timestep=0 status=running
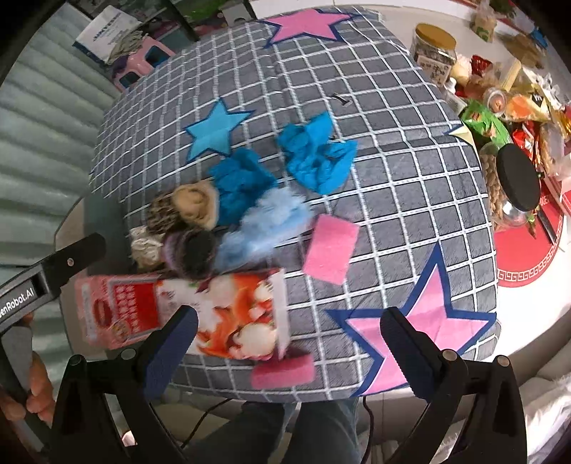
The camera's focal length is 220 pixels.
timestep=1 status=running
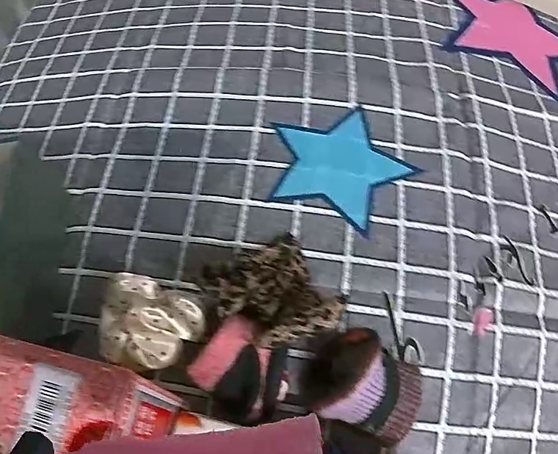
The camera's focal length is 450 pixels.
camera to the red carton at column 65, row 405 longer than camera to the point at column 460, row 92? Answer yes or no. No.
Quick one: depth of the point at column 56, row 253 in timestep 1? Approx. 343 mm.
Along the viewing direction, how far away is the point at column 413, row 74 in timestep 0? Approx. 229 mm.
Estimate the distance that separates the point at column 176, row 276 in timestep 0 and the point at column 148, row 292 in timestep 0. Approx. 43 mm.
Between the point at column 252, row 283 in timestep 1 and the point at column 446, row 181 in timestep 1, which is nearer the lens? The point at column 252, row 283 in timestep 1.
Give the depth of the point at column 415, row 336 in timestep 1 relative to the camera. Approx. 316 mm.
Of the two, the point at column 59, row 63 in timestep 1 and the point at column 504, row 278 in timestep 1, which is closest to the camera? The point at column 504, row 278 in timestep 1.
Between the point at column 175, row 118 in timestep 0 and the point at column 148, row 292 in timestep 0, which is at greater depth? The point at column 175, row 118 in timestep 0.
